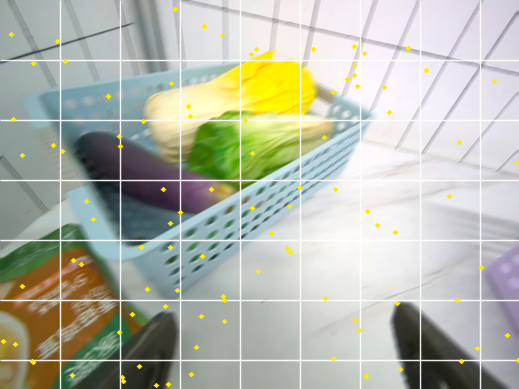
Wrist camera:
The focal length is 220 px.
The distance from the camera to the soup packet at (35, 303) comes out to 15cm.
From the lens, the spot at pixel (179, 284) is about 16cm away.
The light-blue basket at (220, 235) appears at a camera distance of 16cm.
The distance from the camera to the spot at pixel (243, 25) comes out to 33cm.
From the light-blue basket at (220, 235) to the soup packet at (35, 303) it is 12cm.
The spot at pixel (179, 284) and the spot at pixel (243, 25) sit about 35cm from each other.
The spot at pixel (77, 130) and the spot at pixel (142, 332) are 23cm apart.
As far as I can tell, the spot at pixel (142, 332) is 8cm from the camera.
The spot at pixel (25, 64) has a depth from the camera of 22cm.
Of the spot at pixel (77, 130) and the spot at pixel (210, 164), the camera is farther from the spot at pixel (77, 130).
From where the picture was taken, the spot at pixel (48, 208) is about 26cm away.
